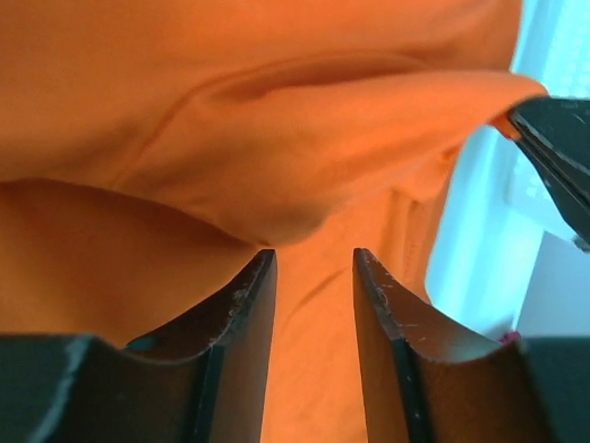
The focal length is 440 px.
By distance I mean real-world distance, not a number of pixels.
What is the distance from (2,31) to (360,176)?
0.112 meters

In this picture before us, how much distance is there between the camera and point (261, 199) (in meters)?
0.140

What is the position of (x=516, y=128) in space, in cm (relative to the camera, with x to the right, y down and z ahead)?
(9.9, -4.2, 19.3)

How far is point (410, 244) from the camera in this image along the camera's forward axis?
0.231 m

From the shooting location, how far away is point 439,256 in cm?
29.2

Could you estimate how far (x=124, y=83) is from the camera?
10.4cm

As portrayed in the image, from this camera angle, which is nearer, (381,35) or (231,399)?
(231,399)

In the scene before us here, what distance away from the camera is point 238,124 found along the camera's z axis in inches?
5.01

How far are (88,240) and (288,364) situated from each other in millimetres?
99

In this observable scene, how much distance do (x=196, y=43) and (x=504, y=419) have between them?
0.358 ft

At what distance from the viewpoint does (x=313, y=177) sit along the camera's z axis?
147mm

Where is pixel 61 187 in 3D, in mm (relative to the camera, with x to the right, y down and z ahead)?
(-54, -8, 105)

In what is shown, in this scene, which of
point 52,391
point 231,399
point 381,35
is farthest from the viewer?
point 381,35

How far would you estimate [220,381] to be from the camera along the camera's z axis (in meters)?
0.071

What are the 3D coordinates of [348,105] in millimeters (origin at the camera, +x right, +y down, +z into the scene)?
(18, -39, 147)

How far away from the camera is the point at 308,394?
19.8cm

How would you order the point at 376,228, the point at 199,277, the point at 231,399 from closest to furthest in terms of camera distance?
the point at 231,399
the point at 199,277
the point at 376,228

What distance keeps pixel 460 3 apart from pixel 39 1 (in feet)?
0.585

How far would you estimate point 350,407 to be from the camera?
0.231 meters

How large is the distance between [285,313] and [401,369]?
10.3cm

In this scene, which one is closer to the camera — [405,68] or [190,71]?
[190,71]

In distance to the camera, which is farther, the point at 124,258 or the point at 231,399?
the point at 124,258

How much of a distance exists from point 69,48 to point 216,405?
0.256ft
